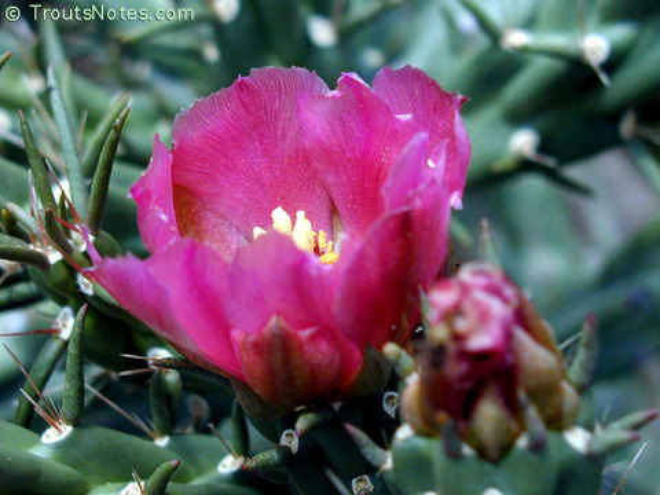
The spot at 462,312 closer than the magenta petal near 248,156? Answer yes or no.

Yes.

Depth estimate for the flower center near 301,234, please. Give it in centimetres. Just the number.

16.9

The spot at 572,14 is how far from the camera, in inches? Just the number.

9.1

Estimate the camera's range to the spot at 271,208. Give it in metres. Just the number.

0.174

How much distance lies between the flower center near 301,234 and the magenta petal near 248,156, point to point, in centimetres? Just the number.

1.2

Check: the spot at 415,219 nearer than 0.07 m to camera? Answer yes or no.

No.

